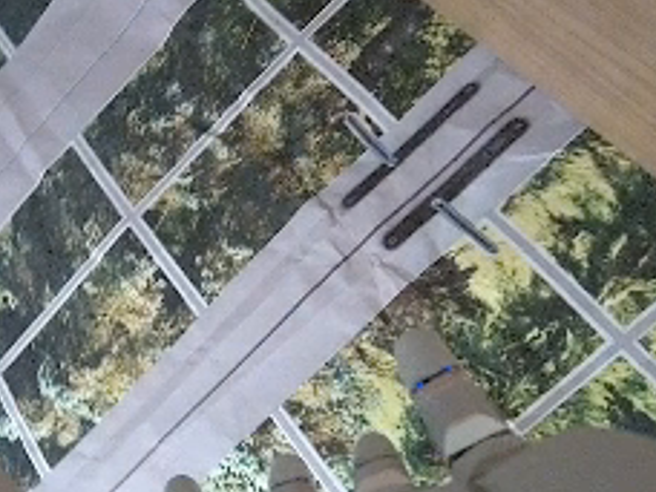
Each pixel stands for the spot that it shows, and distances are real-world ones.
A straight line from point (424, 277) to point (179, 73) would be 294 mm long.
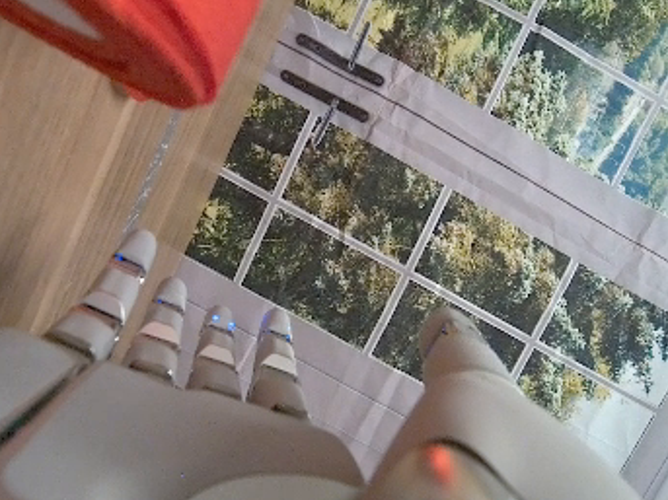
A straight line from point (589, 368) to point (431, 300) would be 241 mm long.
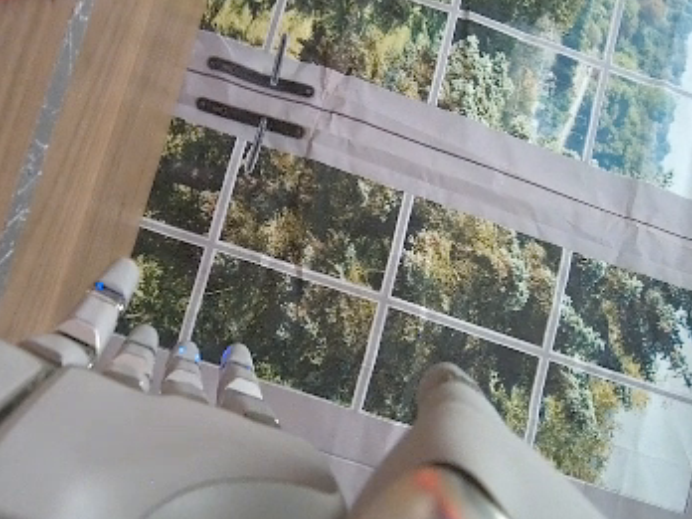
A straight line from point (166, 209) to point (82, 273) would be 168 mm long.
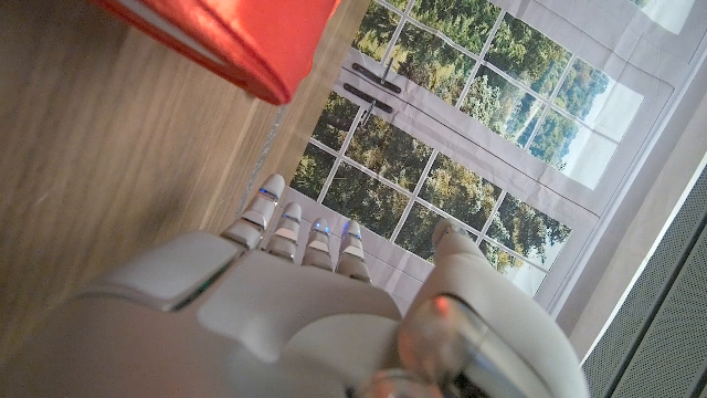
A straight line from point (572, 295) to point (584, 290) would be 34 mm long.
